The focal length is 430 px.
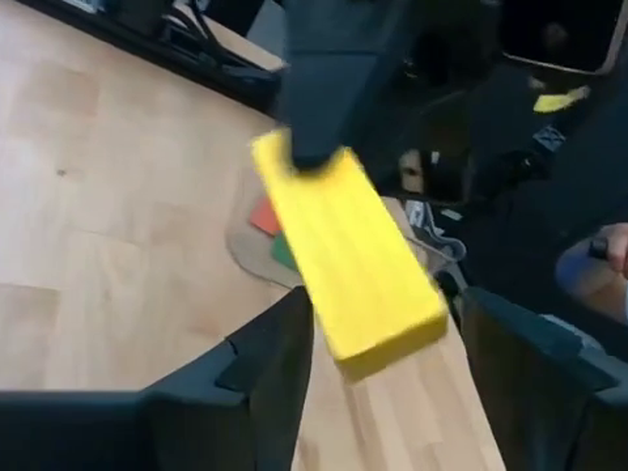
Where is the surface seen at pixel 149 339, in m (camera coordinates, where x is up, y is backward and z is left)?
(-0.062, -0.257, 0.096)

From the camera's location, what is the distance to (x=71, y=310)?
243 mm

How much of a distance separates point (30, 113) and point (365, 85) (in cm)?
30.1

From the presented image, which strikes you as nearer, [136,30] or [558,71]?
[558,71]

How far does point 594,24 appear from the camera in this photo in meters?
0.139

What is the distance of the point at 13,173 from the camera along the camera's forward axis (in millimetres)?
277

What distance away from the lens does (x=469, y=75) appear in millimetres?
150

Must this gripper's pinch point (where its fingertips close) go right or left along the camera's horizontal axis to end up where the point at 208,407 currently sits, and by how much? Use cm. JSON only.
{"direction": "left", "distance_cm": 3.1}

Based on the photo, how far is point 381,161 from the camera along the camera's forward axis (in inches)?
5.36

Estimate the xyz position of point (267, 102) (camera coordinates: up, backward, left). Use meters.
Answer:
(0.158, -0.513, 0.054)

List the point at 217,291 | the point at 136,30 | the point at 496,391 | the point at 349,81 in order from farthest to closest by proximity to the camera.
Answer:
1. the point at 136,30
2. the point at 217,291
3. the point at 349,81
4. the point at 496,391

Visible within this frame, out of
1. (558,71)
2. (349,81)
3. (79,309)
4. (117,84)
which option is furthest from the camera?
(117,84)

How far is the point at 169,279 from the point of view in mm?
292

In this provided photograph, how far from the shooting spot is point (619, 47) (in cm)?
13.8

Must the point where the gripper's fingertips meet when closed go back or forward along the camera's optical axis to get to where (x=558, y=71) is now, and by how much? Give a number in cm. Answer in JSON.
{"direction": "forward", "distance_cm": 4.7}

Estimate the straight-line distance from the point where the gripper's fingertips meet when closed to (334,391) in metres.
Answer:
0.222

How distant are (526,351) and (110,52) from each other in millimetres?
457

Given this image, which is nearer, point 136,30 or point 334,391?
point 334,391

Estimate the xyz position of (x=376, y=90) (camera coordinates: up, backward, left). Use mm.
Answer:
(39, -112, -17)

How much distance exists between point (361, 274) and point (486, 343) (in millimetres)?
30

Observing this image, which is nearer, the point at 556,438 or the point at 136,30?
the point at 556,438

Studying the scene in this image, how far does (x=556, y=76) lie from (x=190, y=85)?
392 mm

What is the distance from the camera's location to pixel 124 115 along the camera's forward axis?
0.371 m

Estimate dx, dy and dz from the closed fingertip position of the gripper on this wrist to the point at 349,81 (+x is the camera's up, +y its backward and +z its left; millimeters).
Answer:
(60, -1, 9)

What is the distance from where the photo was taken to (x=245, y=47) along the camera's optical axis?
596 millimetres

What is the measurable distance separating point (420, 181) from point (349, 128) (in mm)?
113
